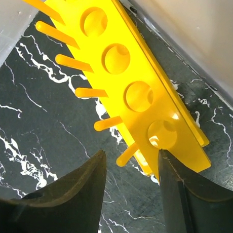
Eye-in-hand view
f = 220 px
### What's the distance between the gripper's fingertips and the yellow holed rack seen at <126, 77>? I need it in cm. Leave out the unit.
5

